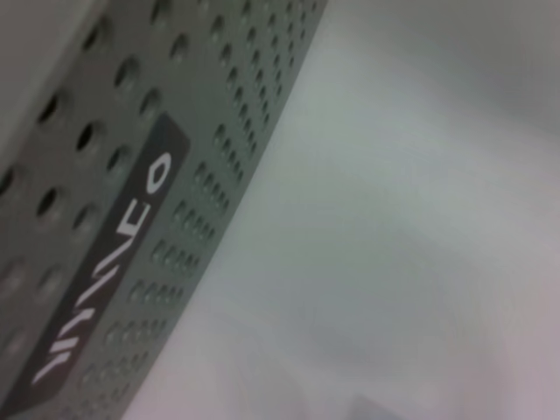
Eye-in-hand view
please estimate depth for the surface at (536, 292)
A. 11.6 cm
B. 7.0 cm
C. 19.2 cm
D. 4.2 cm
C
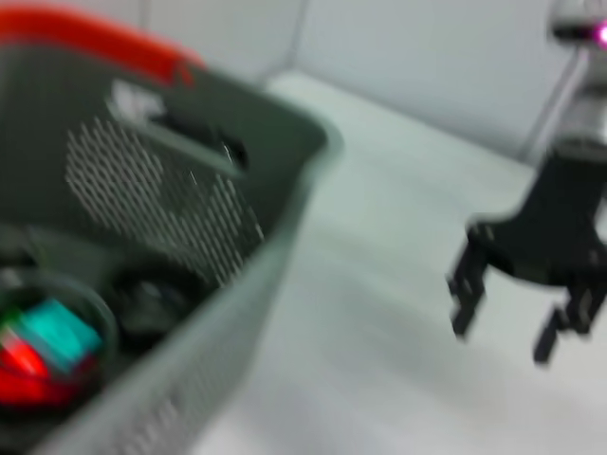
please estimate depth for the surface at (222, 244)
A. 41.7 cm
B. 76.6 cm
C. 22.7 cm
A
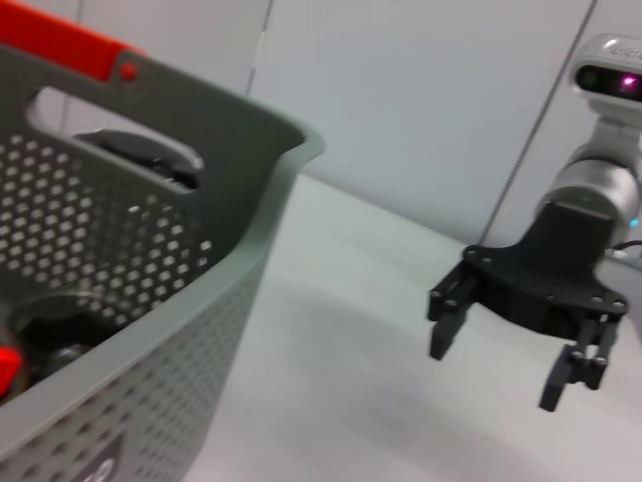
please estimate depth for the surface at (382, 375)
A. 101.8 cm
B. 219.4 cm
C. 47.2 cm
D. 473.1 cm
C
